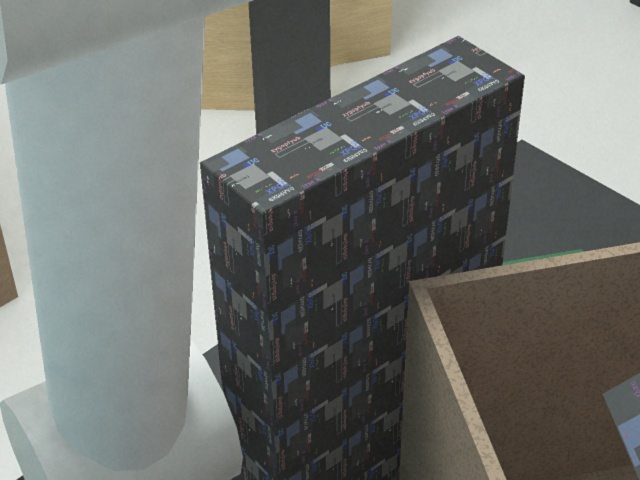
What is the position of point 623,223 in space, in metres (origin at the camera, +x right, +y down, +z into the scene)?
(0.270, -0.015, 1.095)

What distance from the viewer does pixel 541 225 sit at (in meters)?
1.09

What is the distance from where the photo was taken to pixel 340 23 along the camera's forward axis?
7.677 feet

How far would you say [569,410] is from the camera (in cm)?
83.5

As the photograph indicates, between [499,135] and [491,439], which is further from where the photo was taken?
[491,439]

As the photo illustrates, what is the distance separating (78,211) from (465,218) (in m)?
0.32

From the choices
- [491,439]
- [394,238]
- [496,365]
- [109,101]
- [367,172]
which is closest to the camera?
[109,101]

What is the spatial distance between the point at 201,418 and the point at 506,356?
0.649 feet

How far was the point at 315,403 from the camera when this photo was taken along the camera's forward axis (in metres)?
0.77

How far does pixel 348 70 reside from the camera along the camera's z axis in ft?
7.85

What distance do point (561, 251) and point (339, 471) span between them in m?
0.34

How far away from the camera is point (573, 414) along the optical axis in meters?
0.84

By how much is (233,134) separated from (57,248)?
1.71 m

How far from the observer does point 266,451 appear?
2.568 feet

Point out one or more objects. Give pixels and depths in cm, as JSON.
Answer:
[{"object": "box", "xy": [351, 253], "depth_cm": 70.9}]

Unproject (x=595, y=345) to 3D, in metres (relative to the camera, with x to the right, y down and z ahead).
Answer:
(0.178, 0.068, 0.795)

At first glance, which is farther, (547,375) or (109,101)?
(547,375)

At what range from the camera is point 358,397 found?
80.0 centimetres
